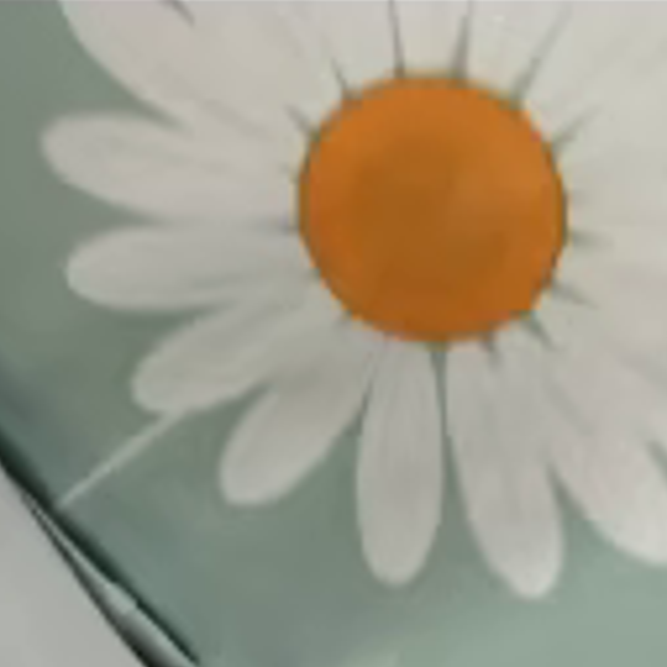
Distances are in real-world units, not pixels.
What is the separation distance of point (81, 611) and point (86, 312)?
6.6 cm

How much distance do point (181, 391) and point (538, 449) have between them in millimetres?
63

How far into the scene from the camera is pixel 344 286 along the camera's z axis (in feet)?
0.642

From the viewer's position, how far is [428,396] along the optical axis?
0.198 m

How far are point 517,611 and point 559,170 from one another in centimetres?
7.7

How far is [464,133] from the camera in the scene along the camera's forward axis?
7.14 inches

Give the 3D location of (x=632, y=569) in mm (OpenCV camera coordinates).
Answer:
(50, 39, 198)

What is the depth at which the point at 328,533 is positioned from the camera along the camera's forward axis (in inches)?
8.43

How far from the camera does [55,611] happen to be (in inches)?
9.64

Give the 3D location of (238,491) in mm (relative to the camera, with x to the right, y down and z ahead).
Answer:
(-17, 29, 217)

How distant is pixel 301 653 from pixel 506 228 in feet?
0.305

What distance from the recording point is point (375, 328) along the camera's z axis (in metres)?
0.197

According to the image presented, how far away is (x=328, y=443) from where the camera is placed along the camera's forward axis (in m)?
0.207

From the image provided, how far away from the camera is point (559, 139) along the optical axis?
0.583ft

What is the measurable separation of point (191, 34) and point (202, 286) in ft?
0.131

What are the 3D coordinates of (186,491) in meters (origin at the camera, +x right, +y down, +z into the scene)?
(-0.027, 0.029, 0.221)

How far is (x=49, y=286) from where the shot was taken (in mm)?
214
